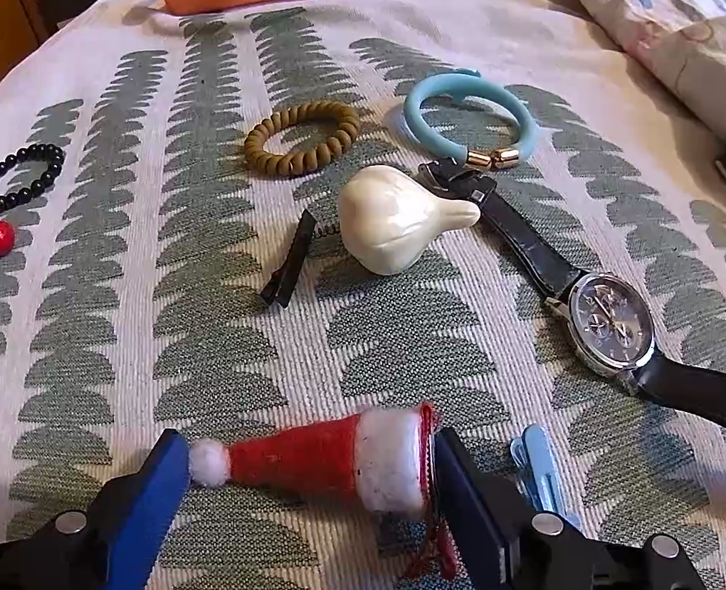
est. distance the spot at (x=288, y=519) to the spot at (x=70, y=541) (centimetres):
6.4
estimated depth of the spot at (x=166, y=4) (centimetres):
36.0
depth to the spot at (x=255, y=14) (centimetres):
29.9
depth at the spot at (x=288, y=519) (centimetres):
10.9
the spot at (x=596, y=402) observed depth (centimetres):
12.7
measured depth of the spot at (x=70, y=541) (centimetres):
5.7
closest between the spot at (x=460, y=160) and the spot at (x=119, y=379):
spot at (x=119, y=379)
